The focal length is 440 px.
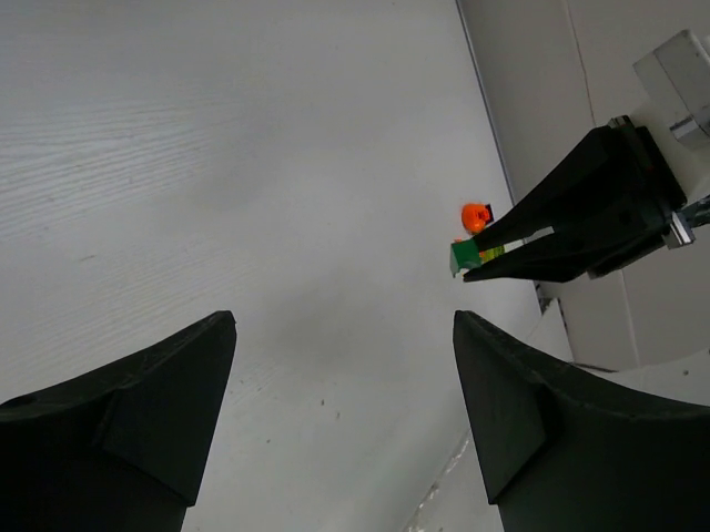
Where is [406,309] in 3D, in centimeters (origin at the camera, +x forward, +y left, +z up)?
(55.5, -6.2, -4.8)

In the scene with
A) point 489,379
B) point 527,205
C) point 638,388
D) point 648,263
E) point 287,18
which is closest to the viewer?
point 489,379

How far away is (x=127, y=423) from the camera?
0.081m

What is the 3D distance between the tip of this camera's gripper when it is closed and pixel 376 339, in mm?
366

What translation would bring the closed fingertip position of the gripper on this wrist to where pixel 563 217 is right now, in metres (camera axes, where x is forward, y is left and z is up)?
(0.130, -0.138, 0.051)

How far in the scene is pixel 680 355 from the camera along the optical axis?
824 mm

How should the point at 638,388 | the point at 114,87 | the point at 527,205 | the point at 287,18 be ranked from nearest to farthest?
the point at 527,205 → the point at 114,87 → the point at 287,18 → the point at 638,388

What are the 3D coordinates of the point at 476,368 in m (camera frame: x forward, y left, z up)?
(0.118, -0.032, -0.026)

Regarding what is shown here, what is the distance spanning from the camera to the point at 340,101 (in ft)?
1.639

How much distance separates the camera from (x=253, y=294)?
393mm

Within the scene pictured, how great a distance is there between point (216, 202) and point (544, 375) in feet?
1.116

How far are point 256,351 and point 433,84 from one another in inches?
19.21

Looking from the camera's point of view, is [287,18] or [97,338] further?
[287,18]

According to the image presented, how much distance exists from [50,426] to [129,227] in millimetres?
294

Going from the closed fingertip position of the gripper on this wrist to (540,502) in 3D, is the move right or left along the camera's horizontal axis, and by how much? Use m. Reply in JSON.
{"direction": "right", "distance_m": 0.040}

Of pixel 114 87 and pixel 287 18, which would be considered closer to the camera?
pixel 114 87

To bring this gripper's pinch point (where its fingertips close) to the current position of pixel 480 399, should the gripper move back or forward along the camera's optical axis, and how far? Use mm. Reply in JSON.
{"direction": "back", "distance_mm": 35}

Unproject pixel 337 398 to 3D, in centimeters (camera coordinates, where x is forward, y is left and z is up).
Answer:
(45.7, 2.2, -13.3)

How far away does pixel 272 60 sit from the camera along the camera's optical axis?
1.425ft

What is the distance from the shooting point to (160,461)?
0.308 ft

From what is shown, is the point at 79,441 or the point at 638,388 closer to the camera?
the point at 79,441

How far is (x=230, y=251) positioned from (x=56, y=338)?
14.5 cm

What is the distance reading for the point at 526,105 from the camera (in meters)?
0.798

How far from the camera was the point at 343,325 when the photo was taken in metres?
0.472

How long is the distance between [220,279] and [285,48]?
0.255m

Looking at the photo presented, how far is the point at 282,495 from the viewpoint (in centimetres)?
39.6

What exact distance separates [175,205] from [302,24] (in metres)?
0.261
